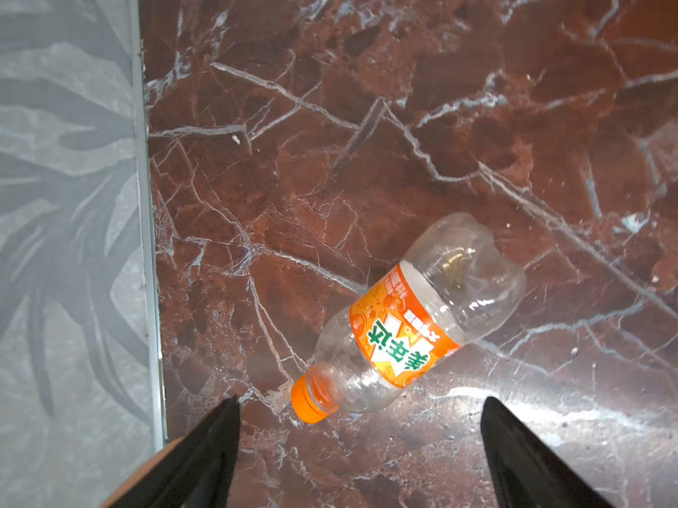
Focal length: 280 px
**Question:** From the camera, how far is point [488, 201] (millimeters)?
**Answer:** 179 mm

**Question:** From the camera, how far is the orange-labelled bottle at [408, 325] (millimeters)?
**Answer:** 145 mm

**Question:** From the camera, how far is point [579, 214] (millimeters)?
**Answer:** 162 mm

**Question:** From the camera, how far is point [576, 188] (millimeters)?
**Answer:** 161 mm

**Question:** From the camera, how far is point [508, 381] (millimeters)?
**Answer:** 183 mm

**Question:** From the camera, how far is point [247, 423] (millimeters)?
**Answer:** 264 mm

